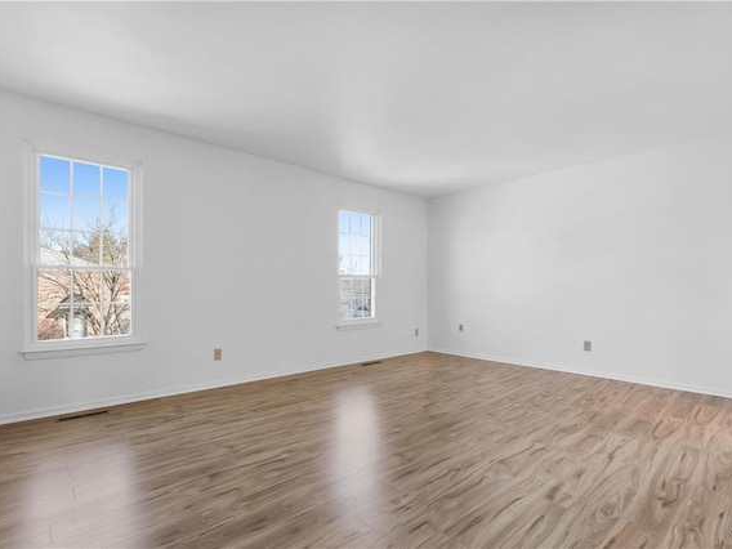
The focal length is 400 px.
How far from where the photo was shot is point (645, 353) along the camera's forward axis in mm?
4295

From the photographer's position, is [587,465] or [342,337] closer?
[587,465]

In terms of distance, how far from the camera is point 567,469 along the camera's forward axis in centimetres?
228

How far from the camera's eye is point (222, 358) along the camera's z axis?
13.8 ft

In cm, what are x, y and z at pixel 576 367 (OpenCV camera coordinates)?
(254, 113, 480)

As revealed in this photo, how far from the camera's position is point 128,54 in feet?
8.21

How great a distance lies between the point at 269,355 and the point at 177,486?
2.50m

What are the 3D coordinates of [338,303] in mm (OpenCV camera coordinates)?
(-370, 387, 5314)

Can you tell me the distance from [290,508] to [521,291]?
437cm

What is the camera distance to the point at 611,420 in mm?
3125

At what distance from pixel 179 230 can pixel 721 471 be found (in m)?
4.48

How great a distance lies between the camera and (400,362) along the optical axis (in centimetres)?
552

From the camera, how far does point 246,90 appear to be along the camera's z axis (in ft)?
9.81

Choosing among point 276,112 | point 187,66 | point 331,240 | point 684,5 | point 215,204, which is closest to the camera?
point 684,5

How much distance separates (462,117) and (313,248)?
2.43 metres

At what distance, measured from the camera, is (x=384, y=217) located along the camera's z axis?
19.7ft

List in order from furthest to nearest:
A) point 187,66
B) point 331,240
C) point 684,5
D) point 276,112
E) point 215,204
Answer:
1. point 331,240
2. point 215,204
3. point 276,112
4. point 187,66
5. point 684,5

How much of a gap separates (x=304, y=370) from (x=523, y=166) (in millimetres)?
3666

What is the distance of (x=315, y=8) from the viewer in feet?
6.84

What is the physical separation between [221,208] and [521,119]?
10.0 feet

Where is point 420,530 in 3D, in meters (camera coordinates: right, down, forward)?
(0.24, 1.10, 1.71)

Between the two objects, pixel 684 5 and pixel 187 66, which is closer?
pixel 684 5

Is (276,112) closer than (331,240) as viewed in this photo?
Yes
